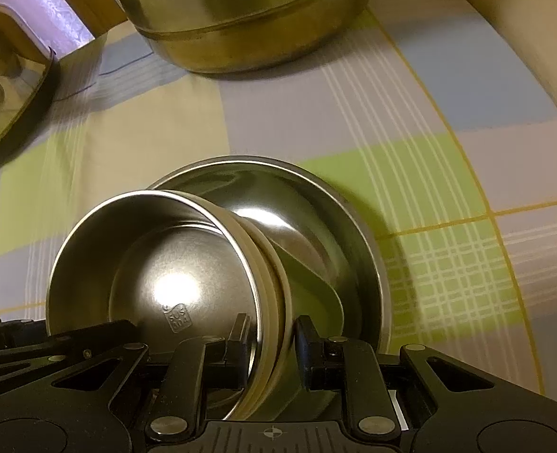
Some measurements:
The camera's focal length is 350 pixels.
What depth does the camera see the point seen at (320, 285) at? Reply in plain English. Answer: I'd say 21.0 centimetres.
When you look at this photo, can you tell me which of the two, pixel (520, 51) or the wide shallow stainless-steel bowl seen at (320, 204), is positioned farther away from the camera that took it? Reply in plain English. Answer: Pixel (520, 51) is further.
quick q: pixel (314, 207) under 10 centimetres from the cam? Answer yes or no. Answer: No
between pixel (156, 300) and pixel (404, 297) which is further from camera
Reply in plain English. Answer: My answer is pixel (404, 297).
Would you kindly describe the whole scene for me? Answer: A black gripper reaches in from the bottom of the view, with its jaws at the rim of a shiny metal container that is tipped inside a wider metal bowl. They sit on a cloth patterned with green, grey and beige checks. Parts of other metal vessels can be seen along the top and at the upper left.
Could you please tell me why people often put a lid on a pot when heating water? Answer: A lid keeps heat in, so the water boils sooner.
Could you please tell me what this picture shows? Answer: A black robotic gripper is at a tilted metal container resting in a round metal bowl on a checkered cloth.
